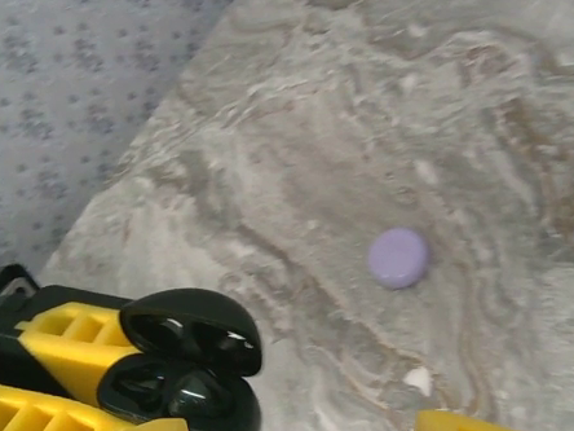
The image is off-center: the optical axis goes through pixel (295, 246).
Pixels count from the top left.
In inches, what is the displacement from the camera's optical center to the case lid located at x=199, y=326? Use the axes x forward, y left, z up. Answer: (5.5, 1.0, -0.9)
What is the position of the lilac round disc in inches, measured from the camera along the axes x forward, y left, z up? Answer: (15.5, -3.2, -0.3)
